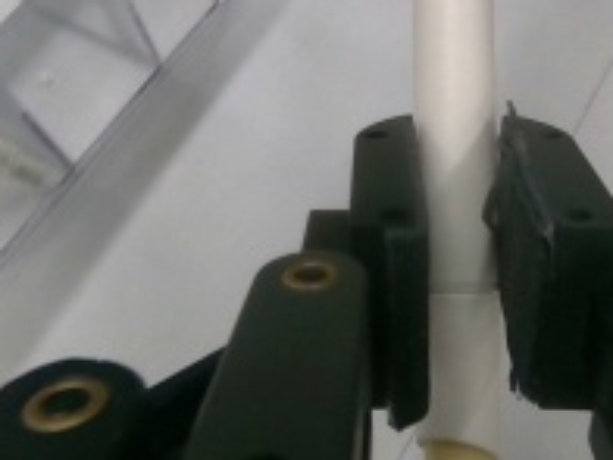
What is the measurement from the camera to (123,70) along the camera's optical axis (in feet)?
0.668

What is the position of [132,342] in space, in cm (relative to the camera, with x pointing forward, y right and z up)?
(18.2, -4.3, -2.9)

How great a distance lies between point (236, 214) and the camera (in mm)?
194

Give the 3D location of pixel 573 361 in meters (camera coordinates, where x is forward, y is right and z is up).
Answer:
(0.079, 0.033, -0.016)

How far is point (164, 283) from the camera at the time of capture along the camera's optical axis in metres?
0.188

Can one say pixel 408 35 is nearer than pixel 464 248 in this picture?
No

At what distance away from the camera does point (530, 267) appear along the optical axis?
79 mm

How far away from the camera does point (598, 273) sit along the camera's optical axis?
0.245 feet

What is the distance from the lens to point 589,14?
8.16 inches

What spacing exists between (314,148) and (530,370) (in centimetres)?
12.8

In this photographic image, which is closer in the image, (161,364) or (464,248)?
(464,248)

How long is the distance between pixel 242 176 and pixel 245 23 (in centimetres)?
5.6

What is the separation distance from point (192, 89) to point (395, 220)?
0.148 metres

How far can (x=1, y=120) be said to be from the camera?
0.176 m

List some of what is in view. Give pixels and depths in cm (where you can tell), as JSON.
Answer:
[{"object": "clear plastic container", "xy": [20, 54]}, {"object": "white stick", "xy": [451, 54], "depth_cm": 9.2}]

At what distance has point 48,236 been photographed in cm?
19.9

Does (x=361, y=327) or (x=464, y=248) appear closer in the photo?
(x=361, y=327)

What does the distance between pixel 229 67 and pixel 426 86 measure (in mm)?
132
